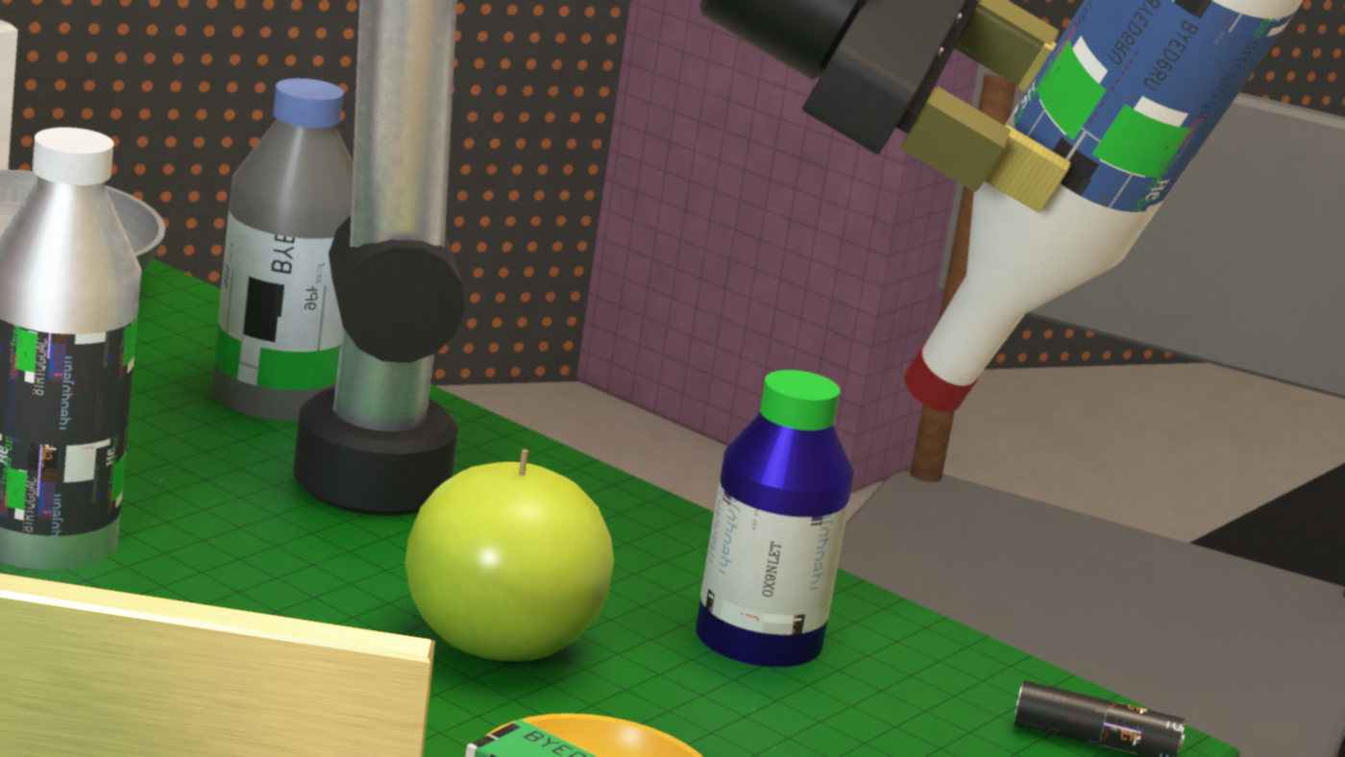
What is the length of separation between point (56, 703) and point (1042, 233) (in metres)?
0.67

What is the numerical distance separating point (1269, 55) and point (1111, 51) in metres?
3.06

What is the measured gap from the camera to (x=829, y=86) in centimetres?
132.8

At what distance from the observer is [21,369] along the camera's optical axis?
1.23 m

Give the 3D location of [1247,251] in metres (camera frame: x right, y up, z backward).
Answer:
(0.466, 0.103, -2.570)

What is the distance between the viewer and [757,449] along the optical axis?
1.25 metres

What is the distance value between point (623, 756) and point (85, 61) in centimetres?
259.1

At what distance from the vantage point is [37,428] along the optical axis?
124.2 centimetres

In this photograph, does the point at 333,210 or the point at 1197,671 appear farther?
the point at 1197,671

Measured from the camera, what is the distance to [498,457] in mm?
1433

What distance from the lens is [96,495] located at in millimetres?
1263

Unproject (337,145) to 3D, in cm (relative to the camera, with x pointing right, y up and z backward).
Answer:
(-14.9, 10.4, -141.3)

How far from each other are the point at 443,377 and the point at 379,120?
267.9 cm

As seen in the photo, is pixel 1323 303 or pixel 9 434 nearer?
pixel 9 434

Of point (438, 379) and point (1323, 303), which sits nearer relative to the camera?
point (1323, 303)

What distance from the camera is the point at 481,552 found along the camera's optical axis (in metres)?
1.21

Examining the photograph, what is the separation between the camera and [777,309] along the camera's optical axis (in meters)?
3.83

